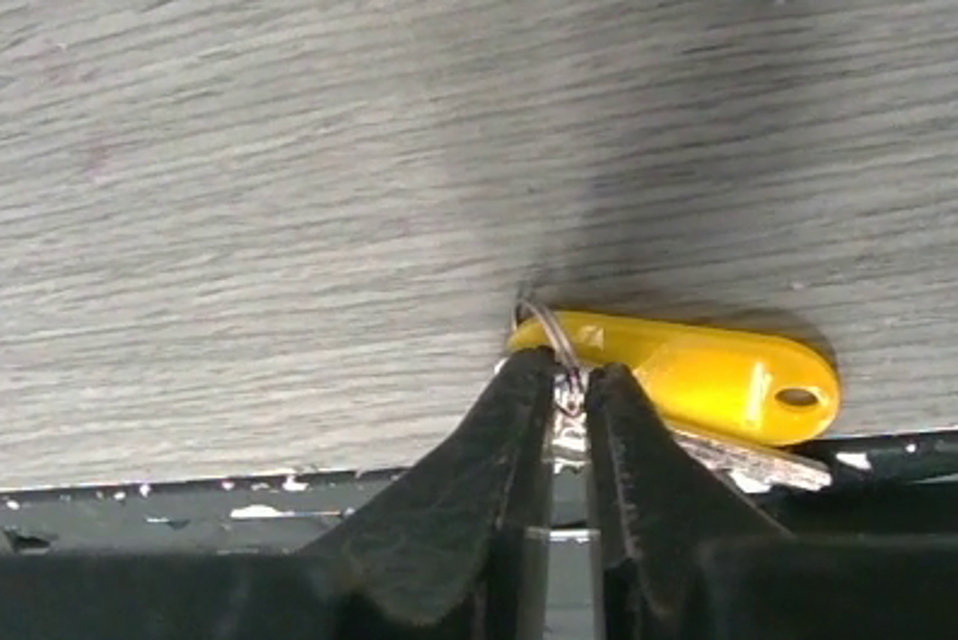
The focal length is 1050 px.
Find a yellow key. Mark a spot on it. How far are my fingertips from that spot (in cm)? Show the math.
Where the fingertips would meet: at (566, 386), depth: about 14.9 cm
Yellow key: at (739, 385), depth: about 14.9 cm
Ahead = object depth - fingertip depth = 14.9 - 14.9 = 0.0 cm
Right of the fingertips: about 2.5 cm
Down from the fingertips: about 0.0 cm
Distance = sqrt(ahead^2 + right^2 + down^2) = sqrt(0.0^2 + 2.5^2 + 0.0^2) = 2.5 cm
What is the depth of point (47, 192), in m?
0.16
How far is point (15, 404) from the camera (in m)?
0.19
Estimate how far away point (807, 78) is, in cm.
12.2
